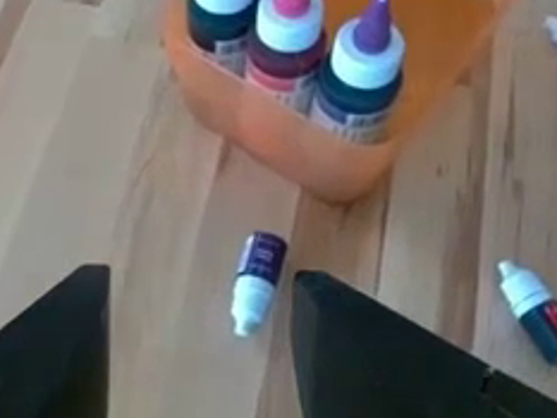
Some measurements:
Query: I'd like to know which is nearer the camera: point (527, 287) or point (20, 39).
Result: point (527, 287)
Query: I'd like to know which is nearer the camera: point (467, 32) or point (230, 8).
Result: point (230, 8)
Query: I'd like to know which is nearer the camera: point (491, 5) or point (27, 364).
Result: point (27, 364)
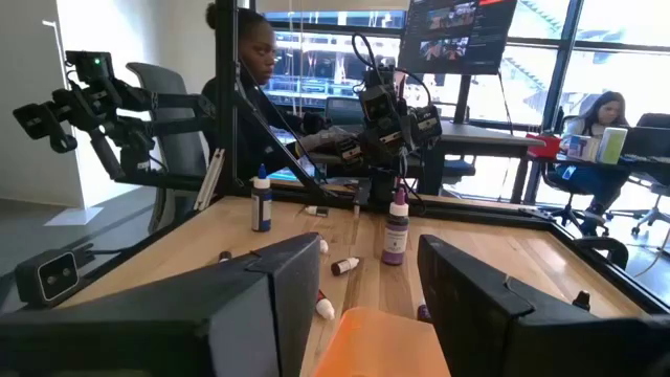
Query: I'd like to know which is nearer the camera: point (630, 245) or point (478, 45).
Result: point (478, 45)
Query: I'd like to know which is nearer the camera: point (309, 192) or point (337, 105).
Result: point (309, 192)
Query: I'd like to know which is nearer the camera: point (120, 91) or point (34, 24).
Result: point (120, 91)
